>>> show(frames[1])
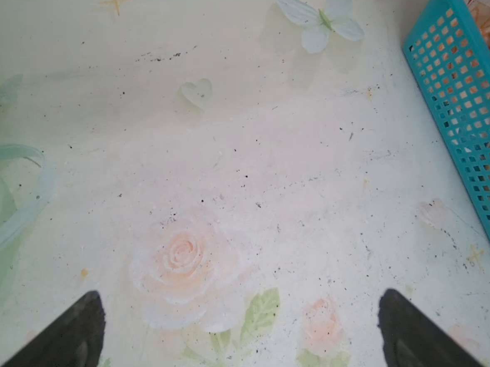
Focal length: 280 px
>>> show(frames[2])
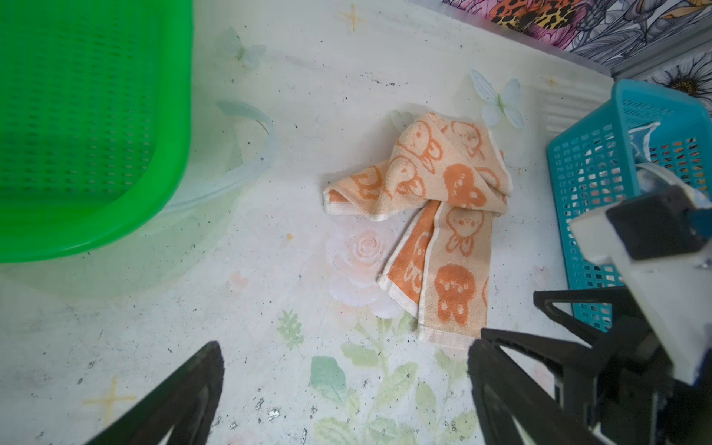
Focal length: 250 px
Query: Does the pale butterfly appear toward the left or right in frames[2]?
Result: right
